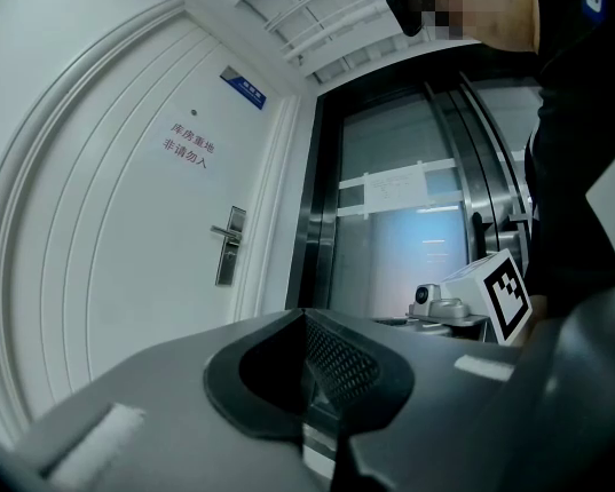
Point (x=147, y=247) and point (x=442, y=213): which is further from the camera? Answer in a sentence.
I think point (x=442, y=213).

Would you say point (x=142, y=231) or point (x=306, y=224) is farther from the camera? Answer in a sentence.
I think point (x=306, y=224).

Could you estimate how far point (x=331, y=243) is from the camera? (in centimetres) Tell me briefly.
Roughly 98.2 cm from the viewpoint.

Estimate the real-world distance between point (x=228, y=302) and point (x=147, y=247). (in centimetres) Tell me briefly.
Roughly 37.8 cm.

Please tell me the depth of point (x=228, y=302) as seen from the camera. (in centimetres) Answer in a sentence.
It's about 67.2 cm away.

